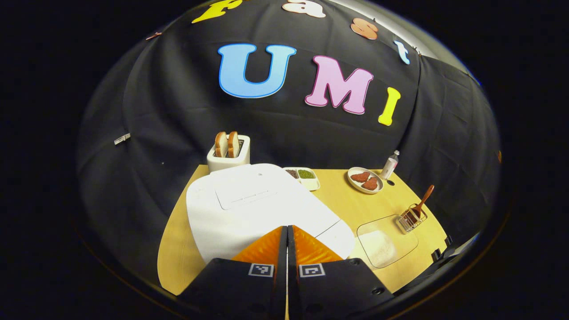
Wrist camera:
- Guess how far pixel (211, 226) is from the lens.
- It's about 0.156 metres away.
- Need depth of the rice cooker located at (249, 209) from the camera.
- Approximately 0.195 metres.
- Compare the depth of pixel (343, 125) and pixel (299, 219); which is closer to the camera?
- pixel (299, 219)
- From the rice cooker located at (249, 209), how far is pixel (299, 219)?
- Roughly 0.075 metres in a straight line.
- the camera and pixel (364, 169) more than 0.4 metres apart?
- yep
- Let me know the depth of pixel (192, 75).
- 0.389 metres or so.
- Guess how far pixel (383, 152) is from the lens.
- 0.849 metres from the camera.
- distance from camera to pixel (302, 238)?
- I'd say 0.116 metres.
